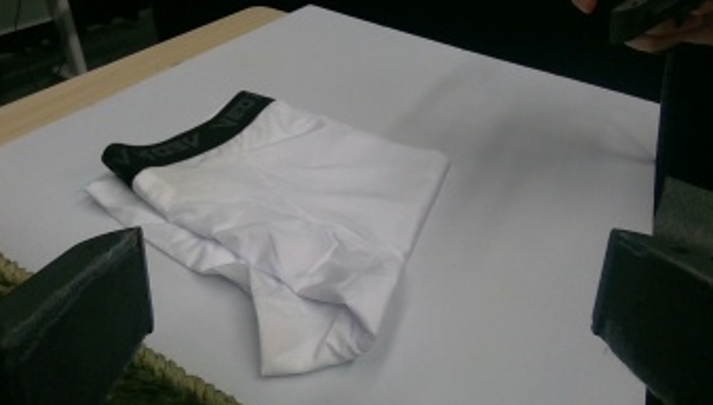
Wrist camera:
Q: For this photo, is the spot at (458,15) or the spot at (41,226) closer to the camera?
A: The spot at (41,226).
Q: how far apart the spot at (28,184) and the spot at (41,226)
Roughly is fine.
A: Approx. 55mm.
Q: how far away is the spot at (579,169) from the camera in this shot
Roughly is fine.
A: Approx. 446mm.
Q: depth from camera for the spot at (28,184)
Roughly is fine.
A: Approx. 344mm.
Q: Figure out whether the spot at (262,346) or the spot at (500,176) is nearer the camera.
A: The spot at (262,346).
